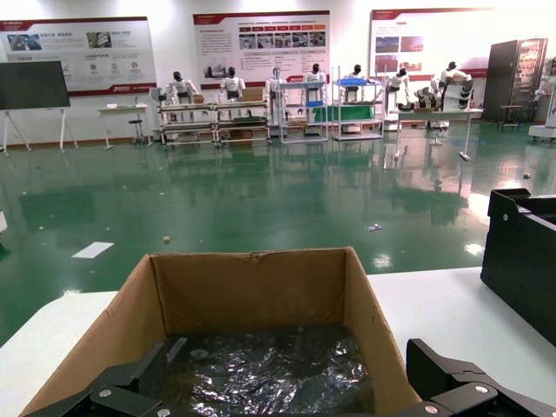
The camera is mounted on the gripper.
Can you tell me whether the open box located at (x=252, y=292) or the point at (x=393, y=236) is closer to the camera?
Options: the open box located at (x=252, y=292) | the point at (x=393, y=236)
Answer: the open box located at (x=252, y=292)
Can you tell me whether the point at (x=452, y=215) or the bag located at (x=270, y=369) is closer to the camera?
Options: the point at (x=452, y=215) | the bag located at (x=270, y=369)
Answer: the bag located at (x=270, y=369)
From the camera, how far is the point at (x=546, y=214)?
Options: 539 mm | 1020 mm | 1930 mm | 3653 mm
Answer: 539 mm
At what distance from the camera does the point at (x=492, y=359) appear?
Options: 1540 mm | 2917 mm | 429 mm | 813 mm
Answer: 429 mm
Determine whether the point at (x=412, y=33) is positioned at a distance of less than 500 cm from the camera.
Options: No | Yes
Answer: No
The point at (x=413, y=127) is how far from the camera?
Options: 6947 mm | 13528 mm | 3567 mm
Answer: 6947 mm
